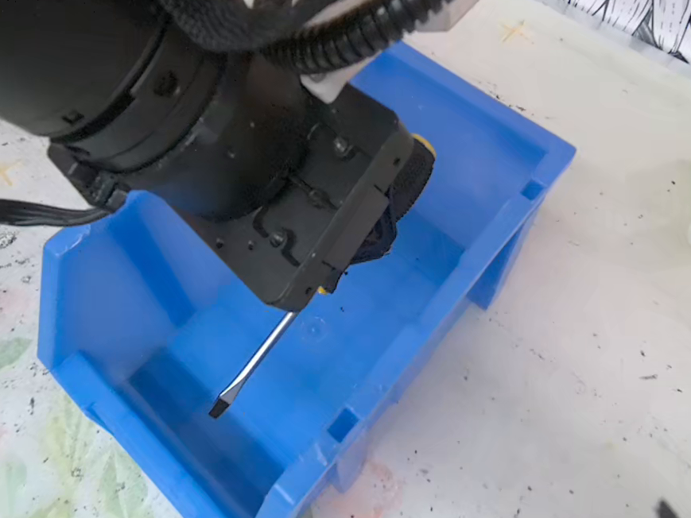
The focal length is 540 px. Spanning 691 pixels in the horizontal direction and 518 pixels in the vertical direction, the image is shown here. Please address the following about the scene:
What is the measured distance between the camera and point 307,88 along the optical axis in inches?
6.37

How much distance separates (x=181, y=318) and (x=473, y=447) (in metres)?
0.188

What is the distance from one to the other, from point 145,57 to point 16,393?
0.935 ft

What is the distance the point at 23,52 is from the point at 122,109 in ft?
0.071

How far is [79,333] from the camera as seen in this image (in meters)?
0.273

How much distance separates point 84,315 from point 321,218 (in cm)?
16.8

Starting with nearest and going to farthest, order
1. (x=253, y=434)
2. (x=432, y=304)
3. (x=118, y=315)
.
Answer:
(x=432, y=304) < (x=118, y=315) < (x=253, y=434)

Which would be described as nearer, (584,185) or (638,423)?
(638,423)

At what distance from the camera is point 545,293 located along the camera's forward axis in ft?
1.140

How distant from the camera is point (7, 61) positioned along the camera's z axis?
9.9cm

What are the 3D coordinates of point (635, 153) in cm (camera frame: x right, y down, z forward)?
(22.9, -7.7, 40.1)

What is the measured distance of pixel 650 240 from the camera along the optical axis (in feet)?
1.194

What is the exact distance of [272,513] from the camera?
197 mm

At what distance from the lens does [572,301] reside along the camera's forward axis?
0.344 metres

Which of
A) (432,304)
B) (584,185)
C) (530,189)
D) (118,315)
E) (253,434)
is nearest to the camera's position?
(432,304)

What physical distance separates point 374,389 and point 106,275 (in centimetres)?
14.4

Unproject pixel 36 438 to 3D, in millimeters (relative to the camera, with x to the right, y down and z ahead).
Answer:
(-173, 95, 316)

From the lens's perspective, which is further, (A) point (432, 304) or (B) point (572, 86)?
(B) point (572, 86)

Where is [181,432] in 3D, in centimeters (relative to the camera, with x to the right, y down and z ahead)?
(-9.2, 9.2, 31.1)

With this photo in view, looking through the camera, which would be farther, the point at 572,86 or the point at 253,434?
the point at 572,86

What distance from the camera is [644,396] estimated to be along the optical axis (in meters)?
0.313

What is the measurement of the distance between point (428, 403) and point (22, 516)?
22.6 centimetres

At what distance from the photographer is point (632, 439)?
301mm
